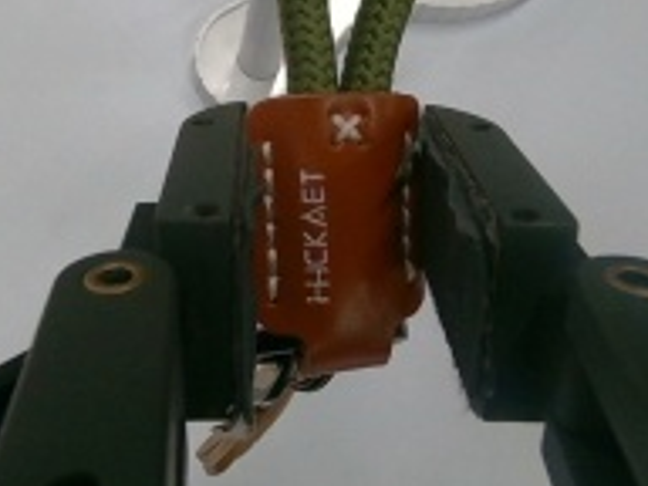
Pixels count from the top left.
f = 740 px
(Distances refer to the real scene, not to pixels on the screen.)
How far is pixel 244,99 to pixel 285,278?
roughly 23.3 cm
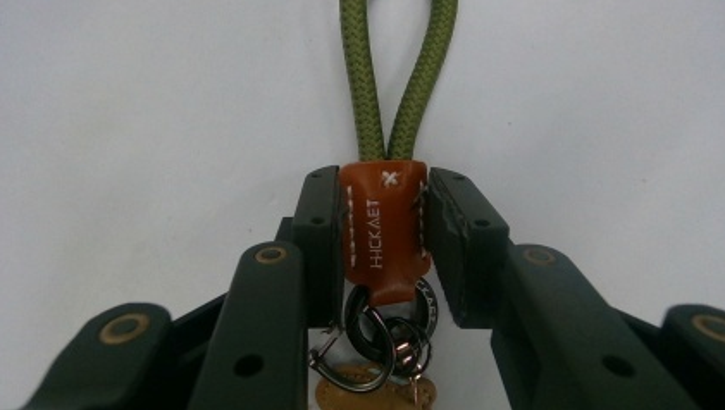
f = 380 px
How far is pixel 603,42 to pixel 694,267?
roughly 7.6 cm
